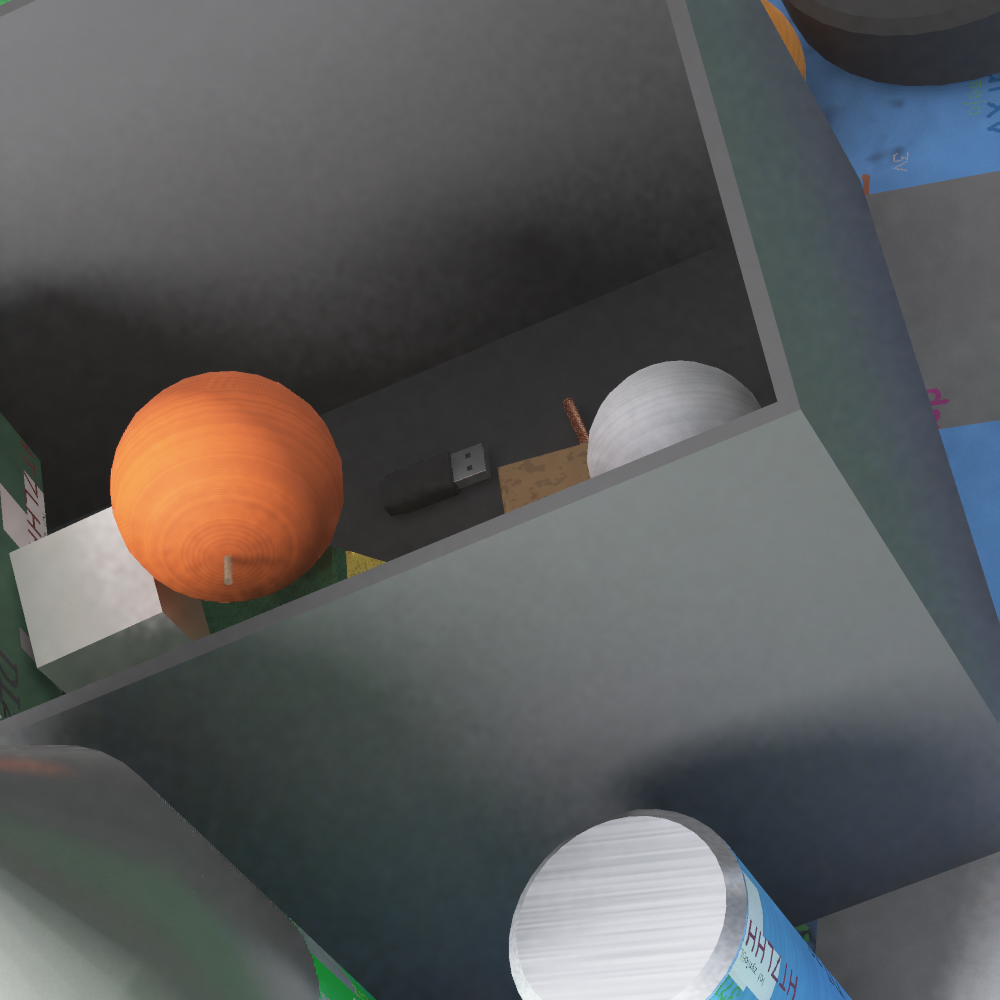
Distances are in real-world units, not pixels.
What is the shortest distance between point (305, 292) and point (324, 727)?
0.280m

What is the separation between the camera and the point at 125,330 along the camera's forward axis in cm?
112.5

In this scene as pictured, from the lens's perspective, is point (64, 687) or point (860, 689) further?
point (64, 687)

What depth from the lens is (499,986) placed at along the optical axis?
989 mm

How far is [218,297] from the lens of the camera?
44.07 inches

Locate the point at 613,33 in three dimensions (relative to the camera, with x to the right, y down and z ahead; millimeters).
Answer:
(35, -145, 1055)

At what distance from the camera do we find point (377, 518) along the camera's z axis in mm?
1137

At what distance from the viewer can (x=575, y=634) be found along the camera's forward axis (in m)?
0.861

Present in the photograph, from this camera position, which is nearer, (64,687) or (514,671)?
(514,671)

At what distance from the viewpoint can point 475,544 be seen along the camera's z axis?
82.6 cm

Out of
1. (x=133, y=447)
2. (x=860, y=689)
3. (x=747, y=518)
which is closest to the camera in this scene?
(x=747, y=518)

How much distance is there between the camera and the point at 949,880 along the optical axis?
3.205 feet

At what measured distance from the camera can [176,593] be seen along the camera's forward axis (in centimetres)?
103.9

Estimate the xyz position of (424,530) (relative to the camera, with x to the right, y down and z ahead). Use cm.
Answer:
(-2.5, 1.0, 112.6)

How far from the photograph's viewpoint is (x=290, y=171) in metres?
1.079

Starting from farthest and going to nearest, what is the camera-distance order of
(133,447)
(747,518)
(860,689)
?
(133,447)
(860,689)
(747,518)

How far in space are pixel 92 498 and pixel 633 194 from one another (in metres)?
0.224

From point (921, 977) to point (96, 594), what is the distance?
27.1cm

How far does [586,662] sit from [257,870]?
0.117 m

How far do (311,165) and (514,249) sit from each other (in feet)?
0.270

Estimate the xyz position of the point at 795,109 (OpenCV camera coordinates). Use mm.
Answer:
(90, -119, 1035)

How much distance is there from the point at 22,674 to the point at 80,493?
17.7 cm
